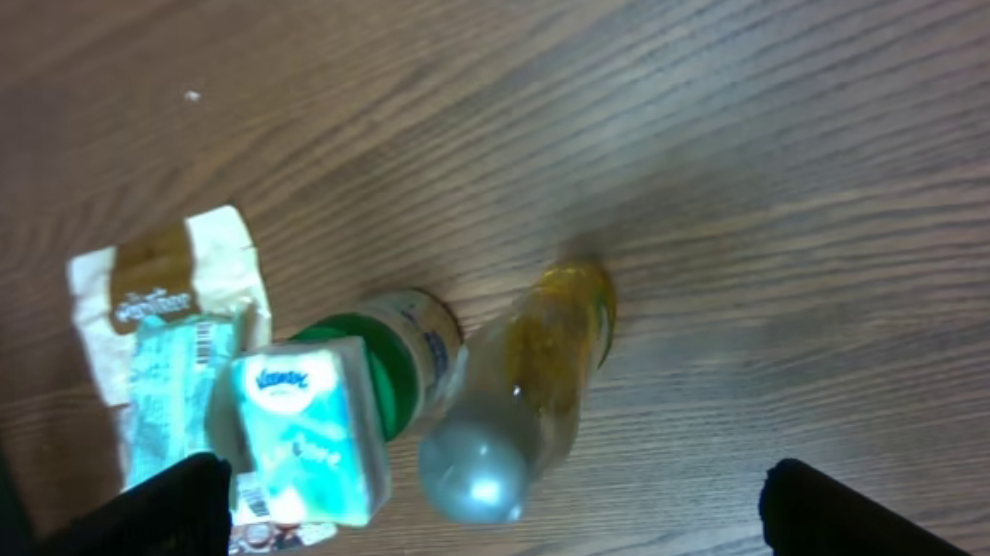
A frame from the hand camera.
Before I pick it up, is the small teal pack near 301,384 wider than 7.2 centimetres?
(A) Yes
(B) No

(B)

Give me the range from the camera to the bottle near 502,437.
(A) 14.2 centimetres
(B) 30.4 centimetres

(A)

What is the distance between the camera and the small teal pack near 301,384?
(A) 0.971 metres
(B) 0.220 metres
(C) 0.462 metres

(B)

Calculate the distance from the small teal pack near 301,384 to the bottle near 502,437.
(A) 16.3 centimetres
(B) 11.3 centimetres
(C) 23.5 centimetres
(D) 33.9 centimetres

(B)

